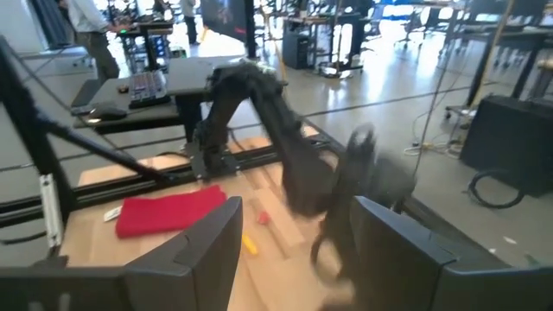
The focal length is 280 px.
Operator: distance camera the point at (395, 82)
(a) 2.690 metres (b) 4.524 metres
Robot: (b) 4.524 metres
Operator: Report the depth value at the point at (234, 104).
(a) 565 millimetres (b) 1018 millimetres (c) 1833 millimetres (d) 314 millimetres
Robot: (a) 565 millimetres
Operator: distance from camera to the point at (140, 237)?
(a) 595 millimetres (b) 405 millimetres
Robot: (a) 595 millimetres
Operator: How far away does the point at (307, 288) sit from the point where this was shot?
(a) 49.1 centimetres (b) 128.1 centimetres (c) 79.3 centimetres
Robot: (a) 49.1 centimetres
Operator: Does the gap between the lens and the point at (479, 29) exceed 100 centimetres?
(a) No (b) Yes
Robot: (b) Yes
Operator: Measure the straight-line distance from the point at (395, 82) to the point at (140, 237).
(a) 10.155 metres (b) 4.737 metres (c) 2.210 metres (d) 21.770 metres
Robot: (b) 4.737 metres
